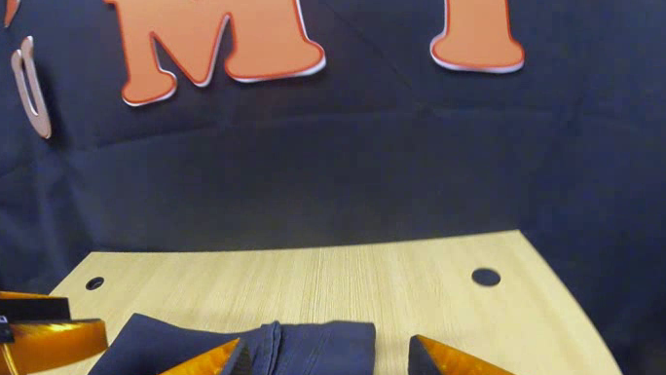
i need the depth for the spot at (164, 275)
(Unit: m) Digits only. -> 0.579
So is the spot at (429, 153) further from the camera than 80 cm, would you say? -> no
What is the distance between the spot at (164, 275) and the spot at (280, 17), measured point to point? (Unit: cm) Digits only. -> 60.6
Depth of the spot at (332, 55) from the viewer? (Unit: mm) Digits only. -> 426
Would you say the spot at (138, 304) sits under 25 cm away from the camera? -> no
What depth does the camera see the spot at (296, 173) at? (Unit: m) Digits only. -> 0.545
